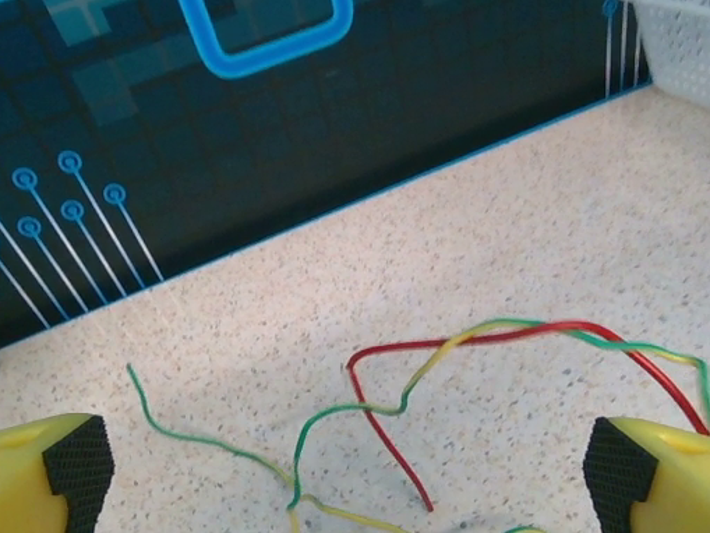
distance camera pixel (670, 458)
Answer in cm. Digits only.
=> 7.5
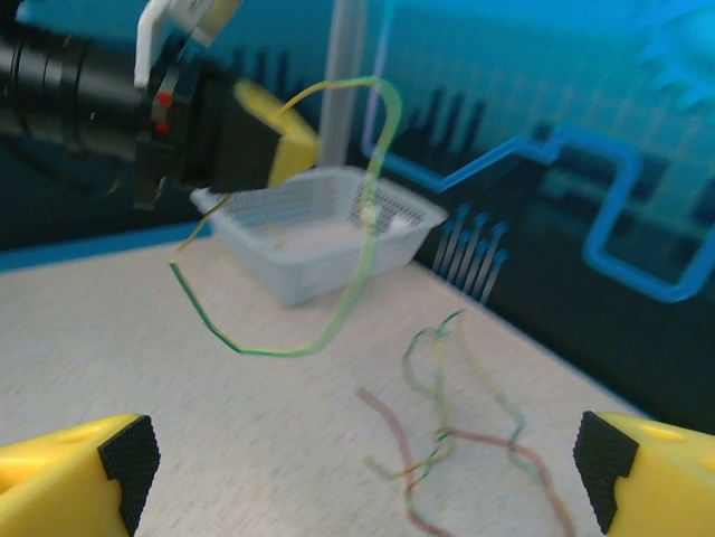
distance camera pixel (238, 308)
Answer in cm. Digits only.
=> 60.5
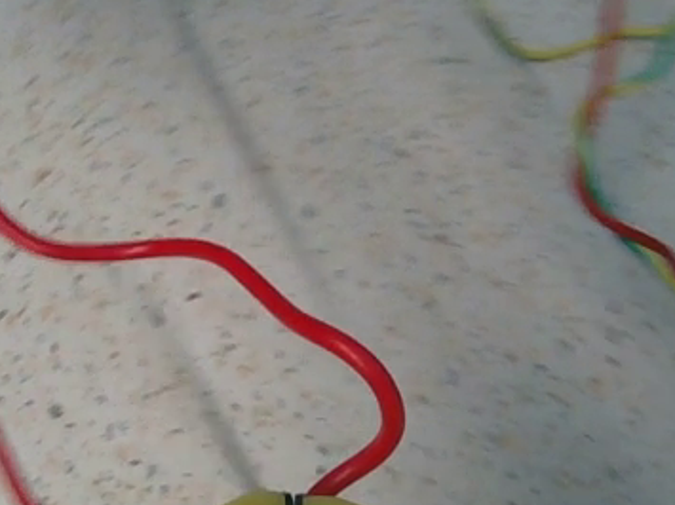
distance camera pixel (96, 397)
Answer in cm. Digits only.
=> 19.6
